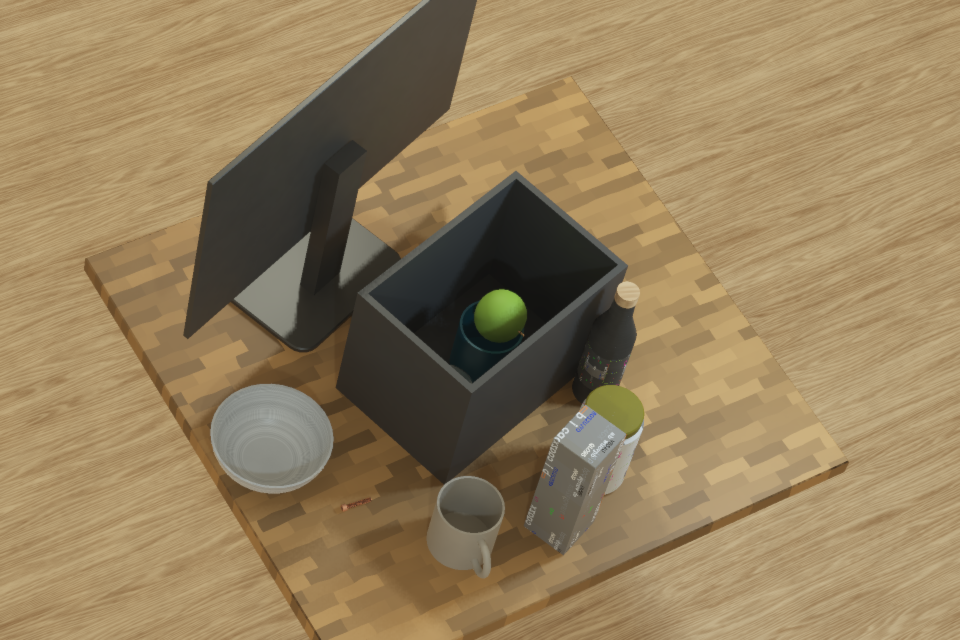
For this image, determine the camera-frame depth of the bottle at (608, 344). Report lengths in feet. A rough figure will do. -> 14 feet
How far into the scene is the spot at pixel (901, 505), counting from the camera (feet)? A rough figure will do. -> 17 feet
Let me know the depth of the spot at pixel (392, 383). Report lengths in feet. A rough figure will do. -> 14 feet
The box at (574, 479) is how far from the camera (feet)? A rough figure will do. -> 13 feet
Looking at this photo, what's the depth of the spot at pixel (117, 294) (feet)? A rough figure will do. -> 14 feet
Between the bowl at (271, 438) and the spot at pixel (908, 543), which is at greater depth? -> the spot at pixel (908, 543)
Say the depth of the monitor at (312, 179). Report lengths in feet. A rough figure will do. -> 14 feet
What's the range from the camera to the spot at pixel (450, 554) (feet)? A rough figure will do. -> 14 feet
